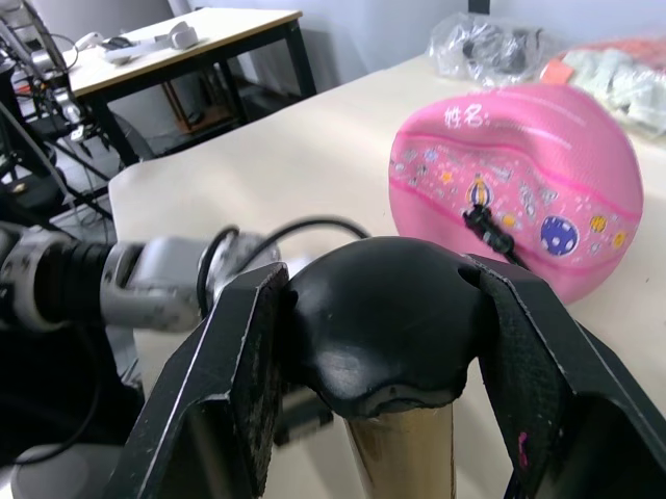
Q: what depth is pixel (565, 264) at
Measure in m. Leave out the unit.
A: 0.239
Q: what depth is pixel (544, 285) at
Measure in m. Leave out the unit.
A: 0.074
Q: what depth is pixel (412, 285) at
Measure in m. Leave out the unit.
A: 0.079
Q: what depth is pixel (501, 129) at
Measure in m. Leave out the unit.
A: 0.261
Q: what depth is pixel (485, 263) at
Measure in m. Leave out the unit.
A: 0.090
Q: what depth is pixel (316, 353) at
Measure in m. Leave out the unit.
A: 0.074
